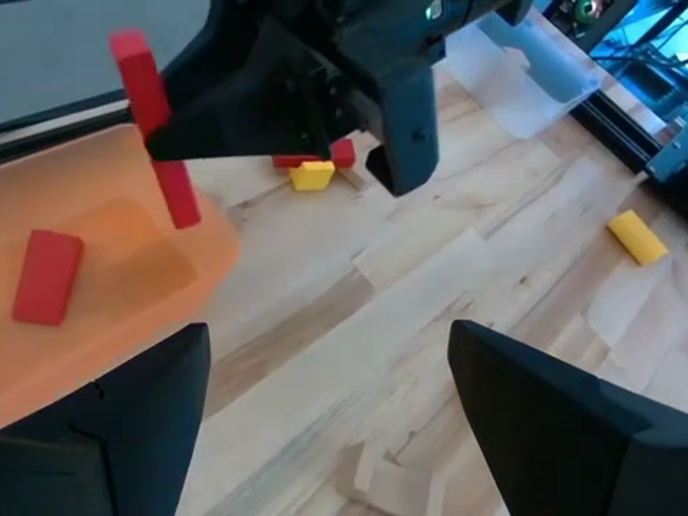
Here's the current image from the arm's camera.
<question>Sideways move to line up with the red block at 145,92, please.
(A) left by 0.072 meters (B) right by 0.072 meters</question>
<answer>A</answer>
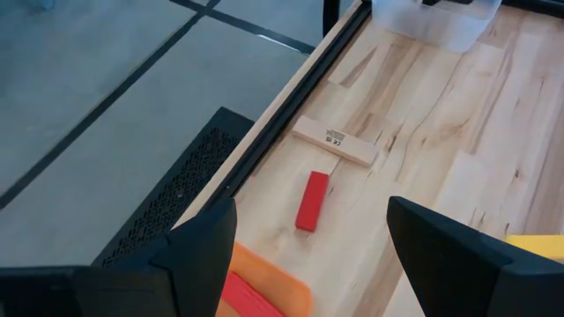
<question>Sideways move to line up with the red block at 251,298, please.
(A) right by 0.048 meters (B) left by 0.048 meters</question>
<answer>B</answer>
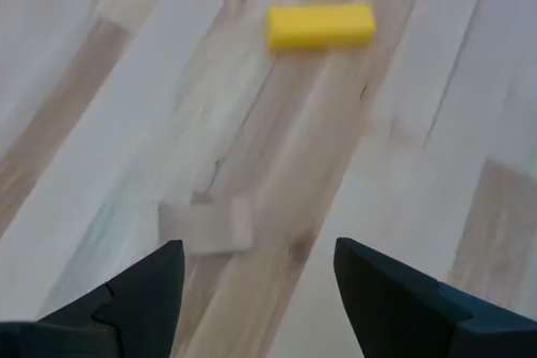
<question>Sideways move to line up with the yellow block at 320,25, please.
(A) right by 0.054 meters (B) left by 0.054 meters</question>
<answer>A</answer>
